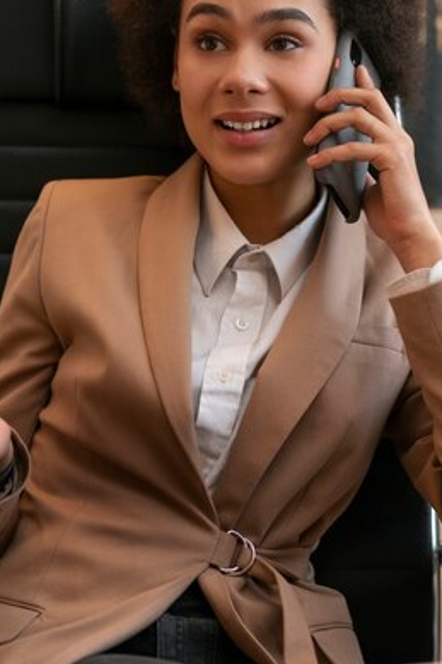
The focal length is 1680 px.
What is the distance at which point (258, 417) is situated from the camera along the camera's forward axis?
1.56m

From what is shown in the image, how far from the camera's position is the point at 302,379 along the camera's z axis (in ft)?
5.16

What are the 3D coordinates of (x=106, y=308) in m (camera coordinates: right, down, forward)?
(-0.11, -0.02, 1.59)

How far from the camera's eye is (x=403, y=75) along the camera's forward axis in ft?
5.91

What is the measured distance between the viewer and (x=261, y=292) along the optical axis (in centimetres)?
163

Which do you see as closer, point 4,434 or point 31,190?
point 4,434

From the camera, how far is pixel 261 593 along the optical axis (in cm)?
155

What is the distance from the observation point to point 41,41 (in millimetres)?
1795

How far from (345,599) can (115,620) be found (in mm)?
307

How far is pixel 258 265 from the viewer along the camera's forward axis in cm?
164

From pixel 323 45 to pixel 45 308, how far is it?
0.37 metres

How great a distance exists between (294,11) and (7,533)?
57cm

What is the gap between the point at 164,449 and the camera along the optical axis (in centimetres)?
156

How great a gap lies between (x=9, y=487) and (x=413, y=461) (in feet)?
1.32

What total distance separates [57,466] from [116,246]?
8.8 inches

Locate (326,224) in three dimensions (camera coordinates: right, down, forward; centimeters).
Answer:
(11, -11, 167)

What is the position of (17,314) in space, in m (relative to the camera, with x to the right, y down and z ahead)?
(-0.20, -0.02, 1.62)

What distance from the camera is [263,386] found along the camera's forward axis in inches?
61.5

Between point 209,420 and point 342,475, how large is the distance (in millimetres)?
143
